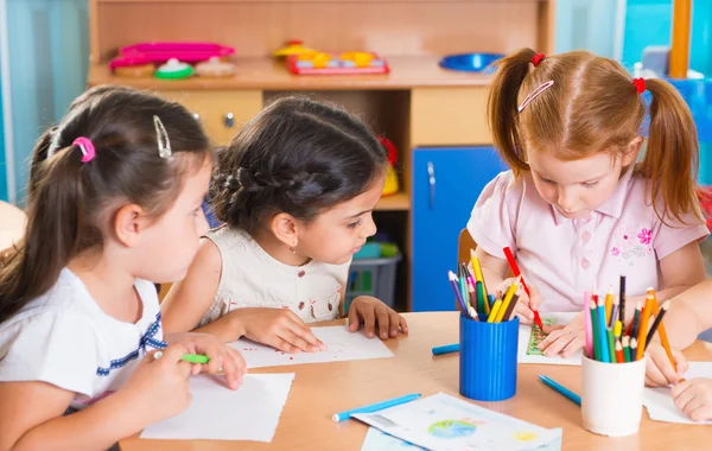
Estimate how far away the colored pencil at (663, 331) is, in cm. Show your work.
Edges: (650, 291), (674, 371)
Physical size across the view ≈ 10.5 cm
Size in pixels = √((674 - 650)² + (371 - 291)²) = 84 px
Focal length ≈ 1510 px
Depth = focal length · physical size / size in pixels = 1510 · 10.5 / 84 = 188.8 cm
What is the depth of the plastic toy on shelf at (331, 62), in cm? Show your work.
Edges: (275, 57), (380, 57)
Physical size across the view ≈ 27.7 cm
Size in pixels = 380 - 275 = 105 px
Depth = focal length · physical size / size in pixels = 1510 · 27.7 / 105 = 398.4 cm
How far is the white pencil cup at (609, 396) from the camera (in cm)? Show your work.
Edges: (614, 362), (614, 437)
Physical size across the view ≈ 8.7 cm
Size in pixels = 437 - 362 = 75 px
Depth = focal length · physical size / size in pixels = 1510 · 8.7 / 75 = 175.2 cm
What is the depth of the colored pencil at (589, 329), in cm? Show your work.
Edges: (587, 291), (589, 357)
Physical size across the view ≈ 7.6 cm
Size in pixels = √((589 - 587)² + (357 - 291)²) = 66 px
Depth = focal length · physical size / size in pixels = 1510 · 7.6 / 66 = 173.9 cm
